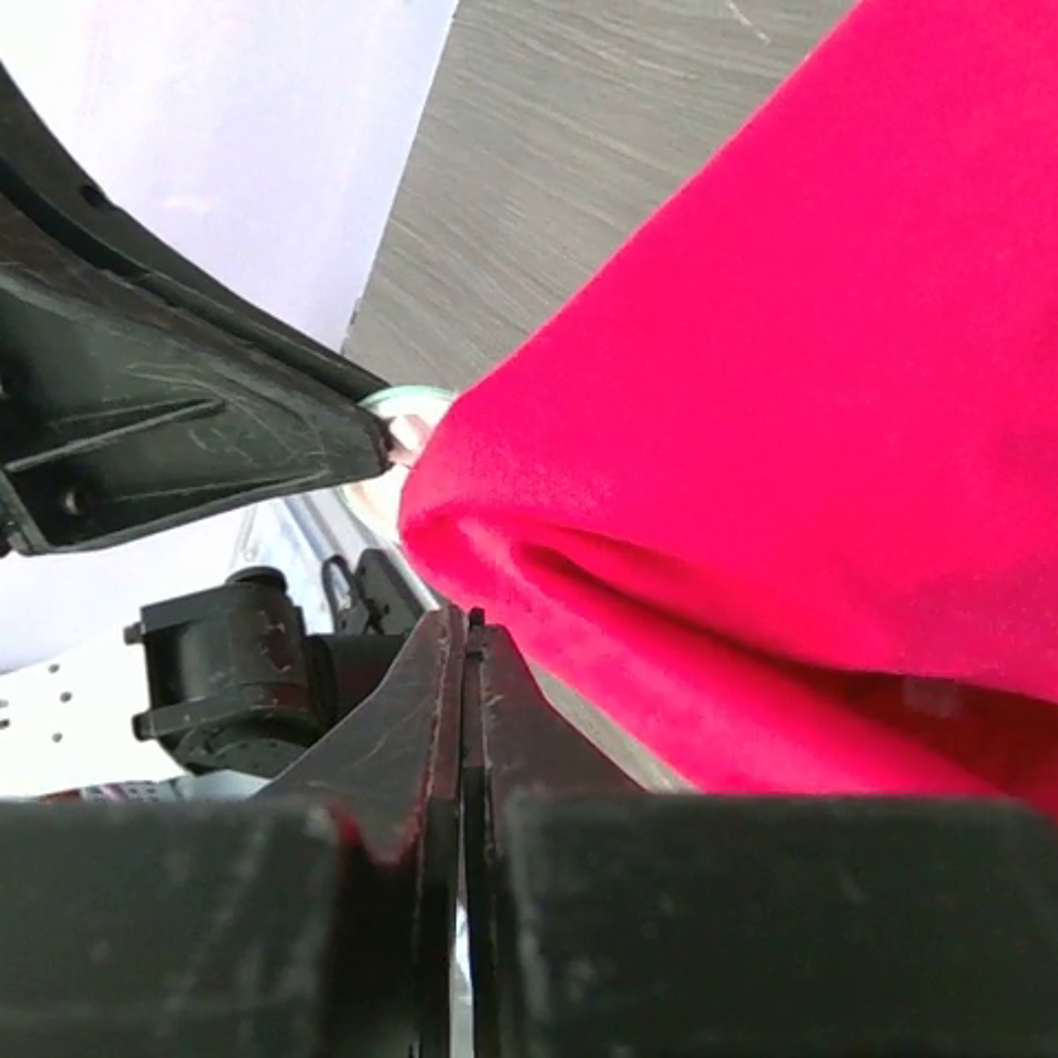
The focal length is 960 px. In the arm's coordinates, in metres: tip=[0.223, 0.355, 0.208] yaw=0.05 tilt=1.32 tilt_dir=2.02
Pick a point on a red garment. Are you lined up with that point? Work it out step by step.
Red garment: pixel (922, 490)
Going straight down, the gripper lands at: (805, 667)
Offset right in the image ≈ 0.021 m
Offset up in the image ≈ 0.035 m
Image right, in the arm's axes = (cos(yaw), sin(yaw)) = (cos(0.05), sin(0.05)) = (0.999, 0.050)
Image up, in the arm's axes = (-sin(yaw), cos(yaw)) = (-0.050, 0.999)
Move = offset right × image right + offset up × image up = 0.021 × (0.999, 0.050) + 0.035 × (-0.050, 0.999) = (0.019, 0.036) m
New position = tip + move = (0.223, 0.355) + (0.019, 0.036) = (0.242, 0.391) m
Length of the move = √(0.019² + 0.036²) = 0.041 m
Lined up (within 0.02 m)? 0.041 ≥ 0.02, so no
